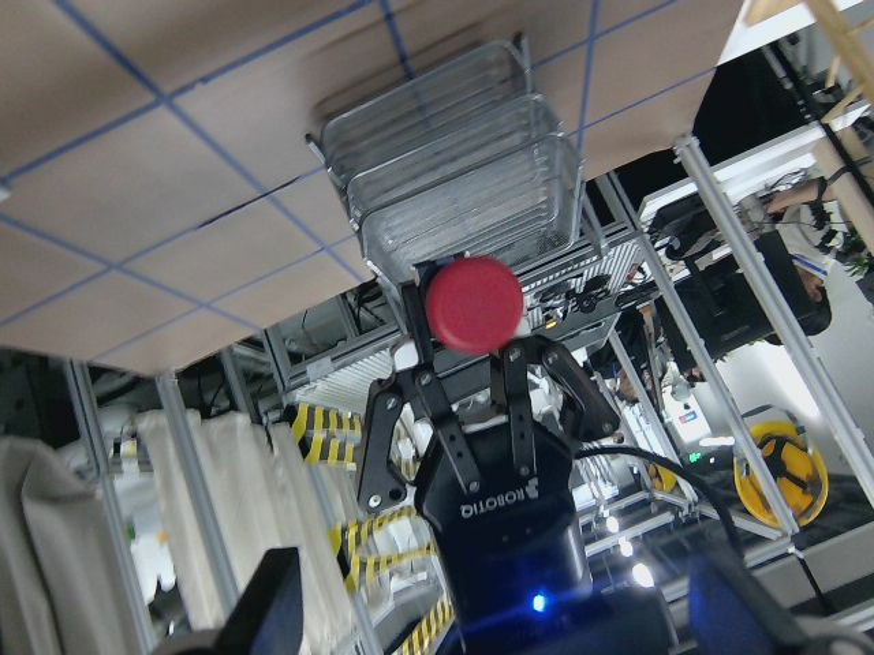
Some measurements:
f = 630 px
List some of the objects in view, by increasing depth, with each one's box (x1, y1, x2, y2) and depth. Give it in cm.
clear plastic tray: [347, 94, 560, 227]; 72.0 cm
clear plastic tray: [320, 41, 533, 186]; 77.1 cm
clear plastic tray: [359, 135, 582, 284]; 82.8 cm
metal frame: [675, 135, 874, 506]; 106.7 cm

